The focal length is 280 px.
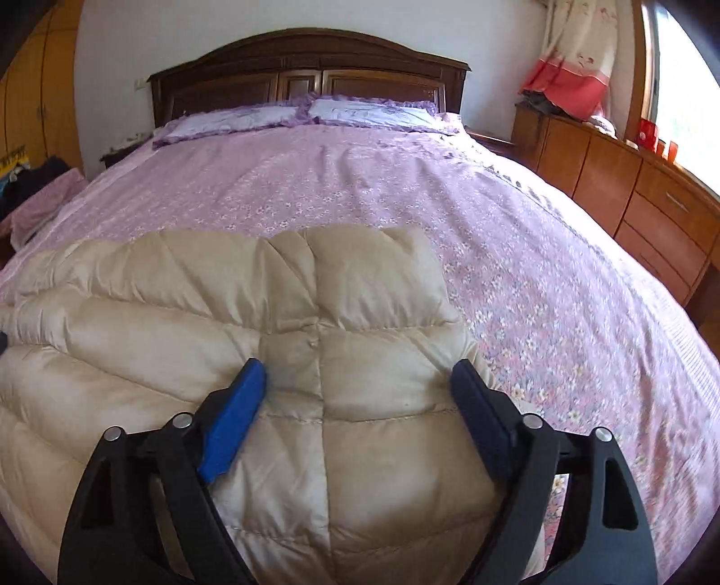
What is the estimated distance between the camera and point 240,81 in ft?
3.886

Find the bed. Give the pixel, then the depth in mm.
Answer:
(563,279), 274 mm

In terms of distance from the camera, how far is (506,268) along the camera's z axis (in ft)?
0.908

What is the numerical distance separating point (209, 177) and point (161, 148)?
29.73 inches

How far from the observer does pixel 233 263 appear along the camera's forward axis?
0.454 ft

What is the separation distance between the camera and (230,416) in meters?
0.080

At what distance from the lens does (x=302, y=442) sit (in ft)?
0.326

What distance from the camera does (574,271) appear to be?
294 millimetres

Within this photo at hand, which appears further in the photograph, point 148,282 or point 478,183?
point 478,183

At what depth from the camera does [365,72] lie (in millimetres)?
1271

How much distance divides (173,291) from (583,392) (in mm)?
295

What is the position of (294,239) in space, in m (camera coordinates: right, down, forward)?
(-0.035, -0.030, 0.149)

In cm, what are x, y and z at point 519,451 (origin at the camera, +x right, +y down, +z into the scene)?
(4.8, 4.6, 6.3)

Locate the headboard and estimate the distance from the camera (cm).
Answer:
(311, 59), 120.1 cm

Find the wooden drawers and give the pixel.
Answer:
(641, 203)

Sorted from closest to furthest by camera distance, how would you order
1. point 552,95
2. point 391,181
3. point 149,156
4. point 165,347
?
point 165,347, point 391,181, point 149,156, point 552,95

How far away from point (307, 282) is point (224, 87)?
70.56 inches

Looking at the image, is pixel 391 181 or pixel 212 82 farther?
pixel 212 82

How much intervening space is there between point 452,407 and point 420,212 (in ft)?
1.001

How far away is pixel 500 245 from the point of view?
31.8 cm
